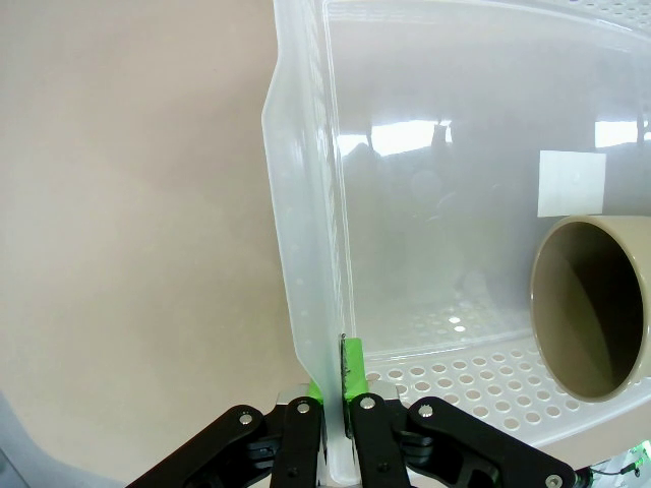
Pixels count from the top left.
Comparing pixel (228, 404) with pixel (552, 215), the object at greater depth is pixel (228, 404).
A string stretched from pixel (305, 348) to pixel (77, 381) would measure 29.2 centimeters.
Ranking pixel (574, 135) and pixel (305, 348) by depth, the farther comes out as pixel (574, 135).
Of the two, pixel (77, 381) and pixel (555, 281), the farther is pixel (77, 381).
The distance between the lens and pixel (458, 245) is 18.0 centimeters.
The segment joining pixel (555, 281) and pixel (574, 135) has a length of 7.9 centimeters.
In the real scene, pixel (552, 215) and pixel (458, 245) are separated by 5.7 centimeters, point to point.
